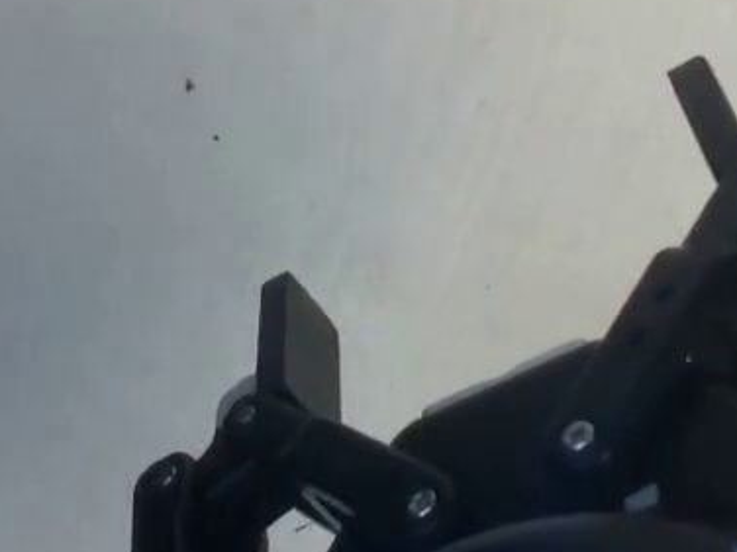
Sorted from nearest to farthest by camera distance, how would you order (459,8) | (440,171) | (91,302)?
(459,8) < (440,171) < (91,302)

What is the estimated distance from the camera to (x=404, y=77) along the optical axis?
14.41 inches

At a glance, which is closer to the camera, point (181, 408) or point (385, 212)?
point (385, 212)

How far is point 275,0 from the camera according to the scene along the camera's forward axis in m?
0.354

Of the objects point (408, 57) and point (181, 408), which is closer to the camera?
point (408, 57)

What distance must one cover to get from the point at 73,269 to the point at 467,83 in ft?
0.480

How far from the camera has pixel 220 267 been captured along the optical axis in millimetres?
403

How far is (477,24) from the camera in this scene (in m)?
0.358

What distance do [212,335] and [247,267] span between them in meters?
0.032

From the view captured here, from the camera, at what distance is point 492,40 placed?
1.181 ft

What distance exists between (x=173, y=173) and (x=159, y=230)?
0.022 m

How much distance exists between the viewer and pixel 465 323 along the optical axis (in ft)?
1.359

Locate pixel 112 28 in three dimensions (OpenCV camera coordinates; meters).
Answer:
(-0.076, -0.073, 0.359)

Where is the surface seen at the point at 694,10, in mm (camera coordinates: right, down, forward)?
(94, -76, 355)

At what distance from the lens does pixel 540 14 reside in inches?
14.02

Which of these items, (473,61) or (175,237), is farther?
(175,237)

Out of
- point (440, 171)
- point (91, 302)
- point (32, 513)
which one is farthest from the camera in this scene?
point (32, 513)

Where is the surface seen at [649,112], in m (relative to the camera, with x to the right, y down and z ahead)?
(0.085, -0.049, 0.372)

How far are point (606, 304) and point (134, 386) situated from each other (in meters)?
0.171

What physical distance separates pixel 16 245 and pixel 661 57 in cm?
21.4

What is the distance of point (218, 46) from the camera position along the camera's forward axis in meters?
0.362

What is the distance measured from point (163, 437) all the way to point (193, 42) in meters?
0.156

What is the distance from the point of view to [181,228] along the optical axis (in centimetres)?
39.5
